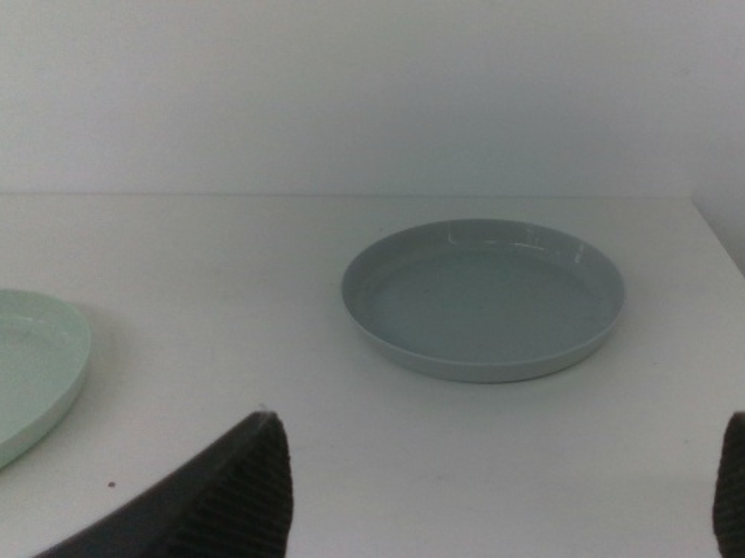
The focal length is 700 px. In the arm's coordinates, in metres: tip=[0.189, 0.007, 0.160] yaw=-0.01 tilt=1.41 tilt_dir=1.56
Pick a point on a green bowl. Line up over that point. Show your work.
Green bowl: pixel (16, 372)
Going straight down, the gripper lands: below the picture
Gap right in the picture: about -0.254 m
Gap up in the picture: about 0.229 m
Picture right, in the arm's axes = (cos(yaw), sin(yaw)) = (cos(-0.01), sin(-0.01)) = (1.000, -0.010)
Picture up, in the arm's axes = (-sin(yaw), cos(yaw)) = (0.010, 1.000)
Move = gap right * picture right + gap up * picture up = -0.254 * (1.000, -0.010) + 0.229 * (0.010, 1.000) = (-0.252, 0.232) m
Target = tip + move = (0.189, 0.007) + (-0.252, 0.232) = (-0.063, 0.239) m
Distance to move = sqrt((-0.252)^2 + 0.232^2) = 0.343 m
Already lined up (within 0.02 m)? 0.343 >= 0.02, so no
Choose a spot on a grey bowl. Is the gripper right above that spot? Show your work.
Grey bowl: pixel (483, 298)
Going straight down, the gripper lands: below the picture
Gap right in the picture: about 0.009 m
Gap up in the picture: about 0.325 m
Picture right, in the arm's axes = (cos(yaw), sin(yaw)) = (cos(-0.01), sin(-0.01)) = (1.000, -0.010)
Picture up, in the arm's axes = (-sin(yaw), cos(yaw)) = (0.010, 1.000)
Move = gap right * picture right + gap up * picture up = 0.009 * (1.000, -0.010) + 0.325 * (0.010, 1.000) = (0.012, 0.325) m
Target = tip + move = (0.189, 0.007) + (0.012, 0.325) = (0.201, 0.332) m
Distance to move = sqrt(0.012^2 + 0.325^2) = 0.325 m
Lined up (within 0.02 m)? 0.325 >= 0.02, so no
